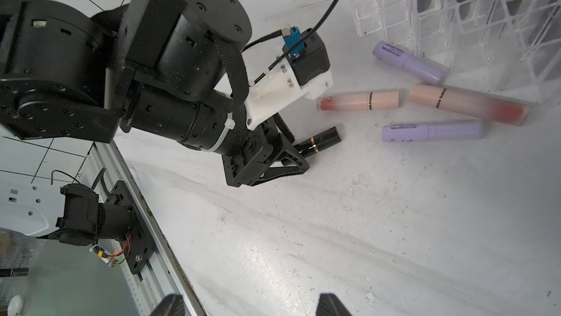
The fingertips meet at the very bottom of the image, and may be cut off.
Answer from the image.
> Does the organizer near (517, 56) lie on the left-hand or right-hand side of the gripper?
With the gripper as reference, the organizer near (517, 56) sits to the right.
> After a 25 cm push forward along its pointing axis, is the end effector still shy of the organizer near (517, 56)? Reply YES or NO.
NO
